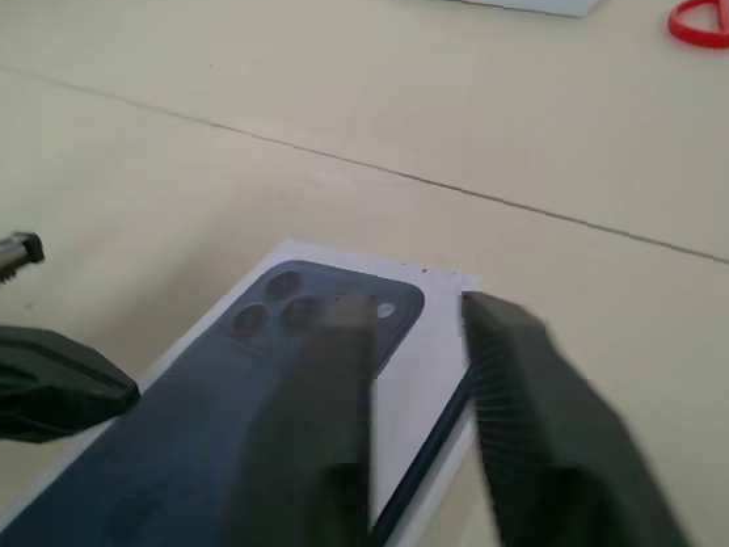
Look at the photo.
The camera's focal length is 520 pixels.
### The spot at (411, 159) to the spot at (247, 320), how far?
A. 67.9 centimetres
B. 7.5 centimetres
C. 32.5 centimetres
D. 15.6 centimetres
D.

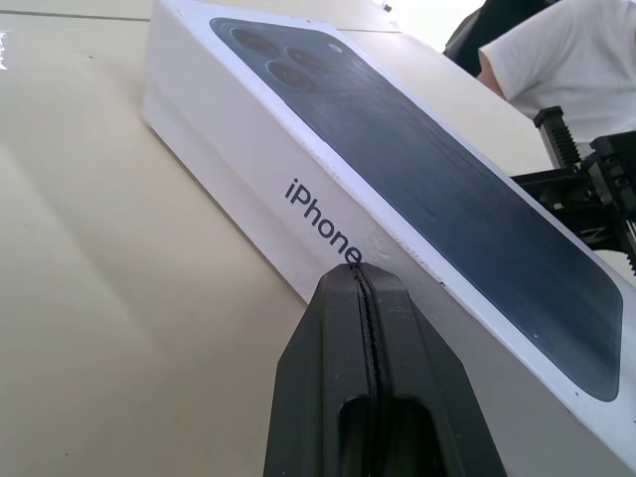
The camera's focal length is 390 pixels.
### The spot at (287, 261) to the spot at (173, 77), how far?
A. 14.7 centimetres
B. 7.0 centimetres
B.

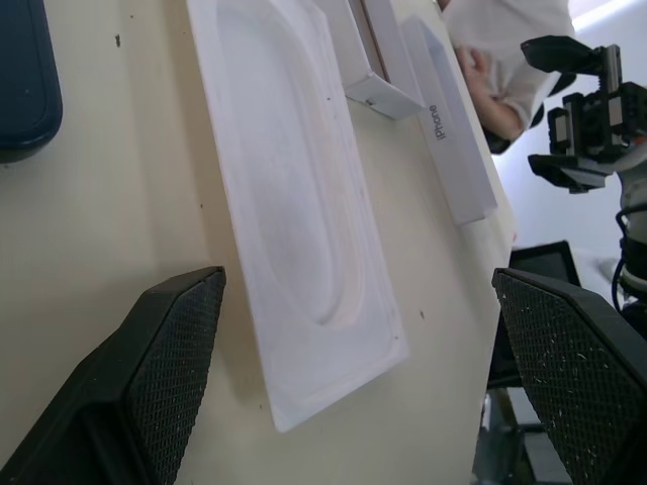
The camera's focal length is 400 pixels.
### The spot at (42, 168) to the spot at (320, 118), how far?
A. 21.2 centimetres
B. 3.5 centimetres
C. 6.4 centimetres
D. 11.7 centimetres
D.

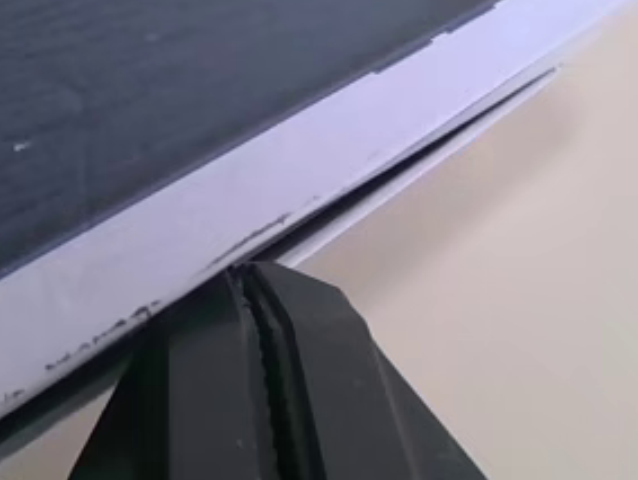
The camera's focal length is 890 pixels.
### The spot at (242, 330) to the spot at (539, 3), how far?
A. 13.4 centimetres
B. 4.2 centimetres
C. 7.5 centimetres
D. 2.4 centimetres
C.

